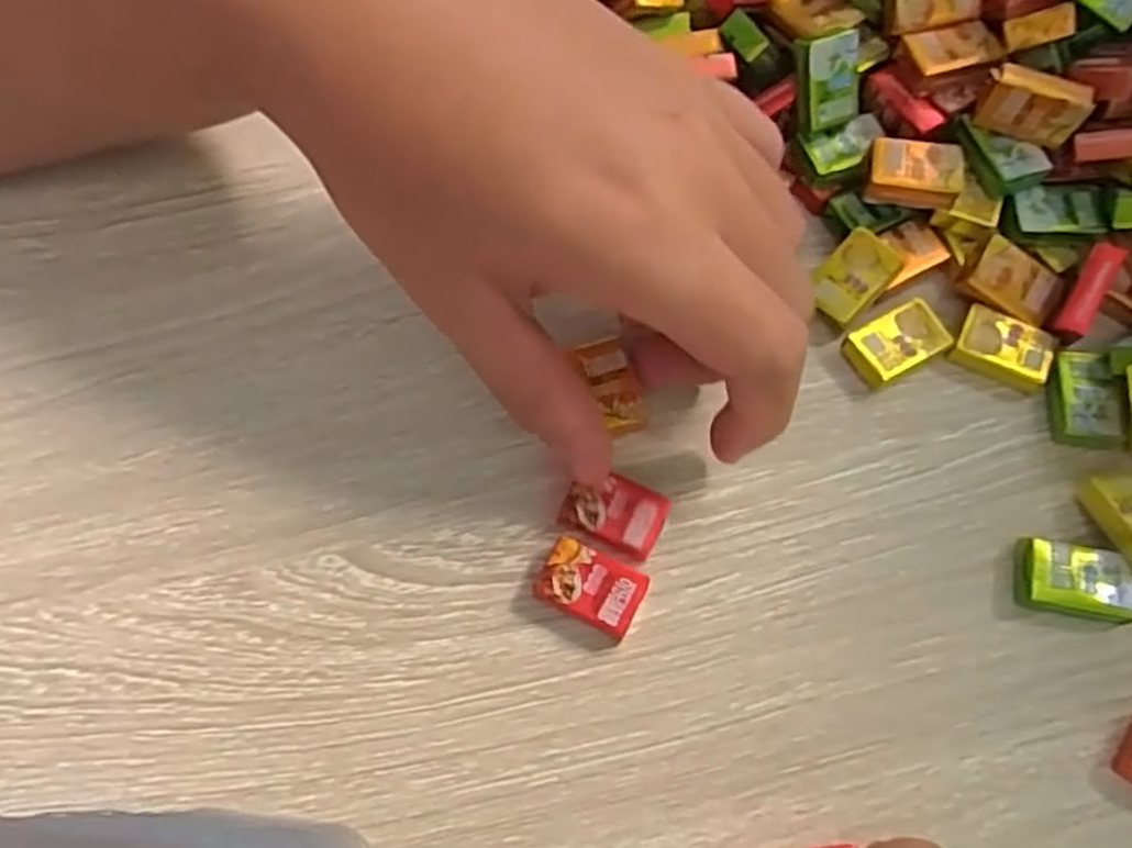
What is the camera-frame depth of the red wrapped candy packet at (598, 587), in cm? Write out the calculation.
Edges: (543, 560), (638, 609)
True size across the view ~ 2.7 cm
Size in the image = sqrt((638 - 543)**2 + (609 - 560)**2) = 107 px
Focal length ~ 850 px
Depth = focal length * true size / size in the image = 850 * 2.7 / 107 = 21.4 cm
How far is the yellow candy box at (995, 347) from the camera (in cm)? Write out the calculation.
Edges: (959, 332), (1050, 371)
True size across the view ~ 2.8 cm
Size in the image = sqrt((1050 - 959)**2 + (371 - 332)**2) = 99 px
Depth = focal length * true size / size in the image = 850 * 2.8 / 99 = 24.0 cm
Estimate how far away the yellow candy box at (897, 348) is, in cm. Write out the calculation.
Edges: (852, 368), (940, 318)
True size across the view ~ 2.8 cm
Size in the image = sqrt((940 - 852)**2 + (368 - 318)**2) = 101 px
Depth = focal length * true size / size in the image = 850 * 2.8 / 101 = 23.6 cm
